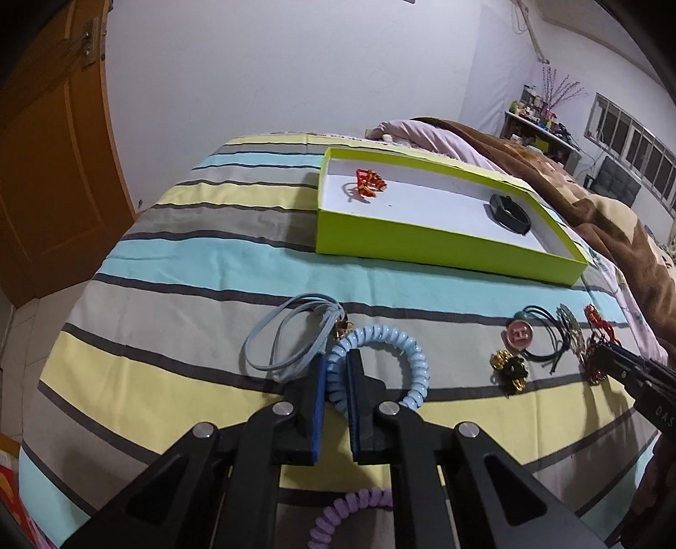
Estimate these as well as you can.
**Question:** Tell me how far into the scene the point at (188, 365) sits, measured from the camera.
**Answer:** approx. 12 centimetres

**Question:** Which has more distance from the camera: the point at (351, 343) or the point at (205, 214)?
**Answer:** the point at (205, 214)

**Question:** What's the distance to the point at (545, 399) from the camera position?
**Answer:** approx. 11 centimetres

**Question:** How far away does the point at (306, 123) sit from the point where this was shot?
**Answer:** approx. 109 centimetres

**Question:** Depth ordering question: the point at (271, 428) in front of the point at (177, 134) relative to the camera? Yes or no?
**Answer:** yes

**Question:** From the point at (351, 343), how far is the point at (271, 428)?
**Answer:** approx. 7 centimetres

